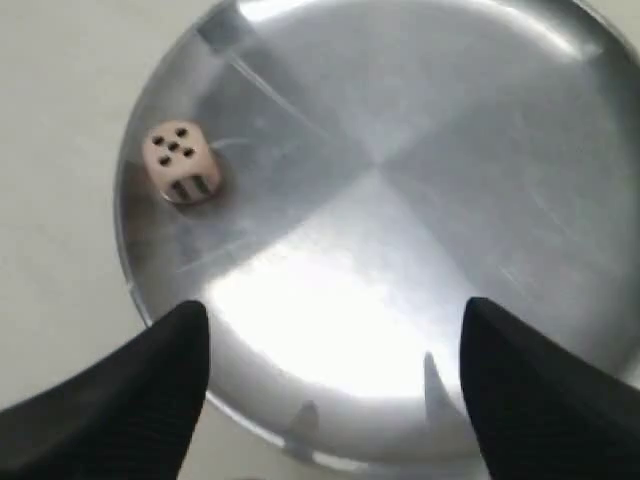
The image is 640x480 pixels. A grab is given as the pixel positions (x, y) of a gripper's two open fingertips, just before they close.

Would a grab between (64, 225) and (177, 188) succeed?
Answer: No

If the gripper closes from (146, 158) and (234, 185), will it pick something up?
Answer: Yes

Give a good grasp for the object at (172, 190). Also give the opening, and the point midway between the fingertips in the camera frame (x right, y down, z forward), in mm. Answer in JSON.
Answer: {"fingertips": [[142, 203], [231, 137]], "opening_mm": 56, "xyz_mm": [-67, -26, 253]}

